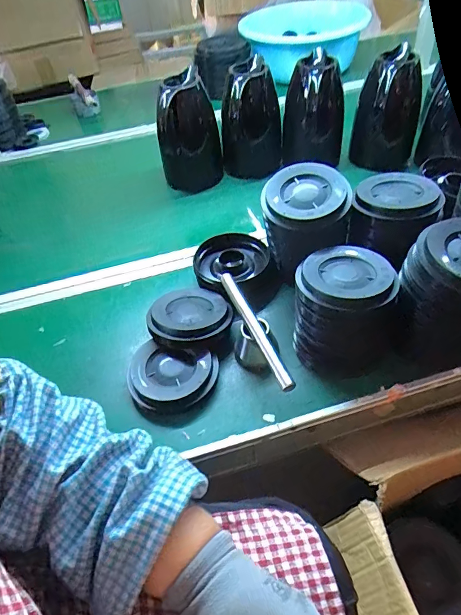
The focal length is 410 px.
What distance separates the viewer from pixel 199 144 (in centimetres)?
89.1

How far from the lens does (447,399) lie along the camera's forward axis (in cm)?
67.0

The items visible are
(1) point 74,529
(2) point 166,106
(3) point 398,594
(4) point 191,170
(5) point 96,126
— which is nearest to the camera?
(1) point 74,529

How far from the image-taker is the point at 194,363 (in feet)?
1.821

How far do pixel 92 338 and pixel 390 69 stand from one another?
2.330ft

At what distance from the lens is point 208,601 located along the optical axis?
262 mm

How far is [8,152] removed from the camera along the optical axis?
1063mm

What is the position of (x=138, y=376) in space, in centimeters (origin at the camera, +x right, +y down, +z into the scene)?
(-12.2, 9.2, 54.9)

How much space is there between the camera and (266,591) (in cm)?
26.5

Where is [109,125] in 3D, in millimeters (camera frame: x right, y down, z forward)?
(-341, -515, 1168)

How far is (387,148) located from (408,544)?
729 millimetres

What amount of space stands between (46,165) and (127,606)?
97.0cm

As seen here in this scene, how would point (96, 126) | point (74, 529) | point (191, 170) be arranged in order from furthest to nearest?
point (96, 126)
point (191, 170)
point (74, 529)

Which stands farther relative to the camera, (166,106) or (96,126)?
(96,126)

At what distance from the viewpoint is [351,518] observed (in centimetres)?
48.3

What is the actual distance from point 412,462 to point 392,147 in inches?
25.79

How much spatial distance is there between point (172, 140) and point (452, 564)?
844mm

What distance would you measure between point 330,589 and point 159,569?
0.143 m

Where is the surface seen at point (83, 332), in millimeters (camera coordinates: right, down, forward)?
(-228, 39, 643)

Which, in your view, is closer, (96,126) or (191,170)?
(191,170)

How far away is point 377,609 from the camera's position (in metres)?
0.428

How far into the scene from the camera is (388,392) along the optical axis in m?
0.531

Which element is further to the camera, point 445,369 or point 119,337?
point 119,337
